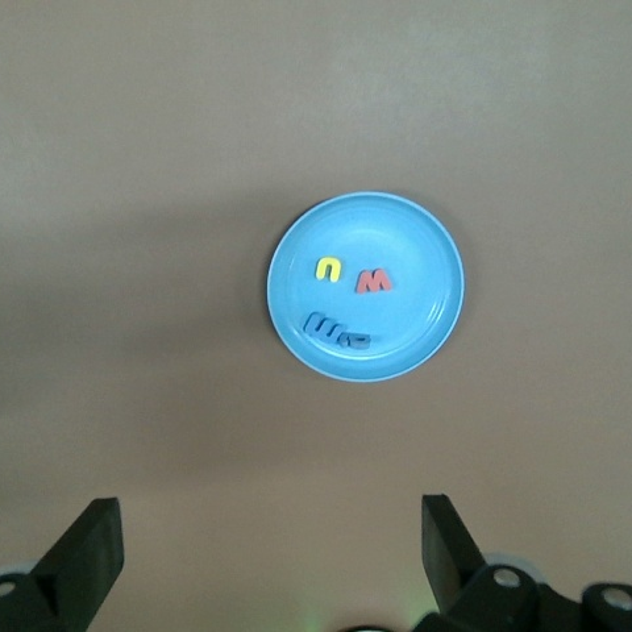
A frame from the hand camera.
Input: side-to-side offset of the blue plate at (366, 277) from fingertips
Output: Right: 7.6 centimetres
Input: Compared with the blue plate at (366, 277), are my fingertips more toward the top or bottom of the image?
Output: Bottom
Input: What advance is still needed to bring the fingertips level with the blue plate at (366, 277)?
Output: 37.1 centimetres
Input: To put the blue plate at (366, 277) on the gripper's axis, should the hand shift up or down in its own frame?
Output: Up
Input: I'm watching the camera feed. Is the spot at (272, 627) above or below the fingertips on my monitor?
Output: Below
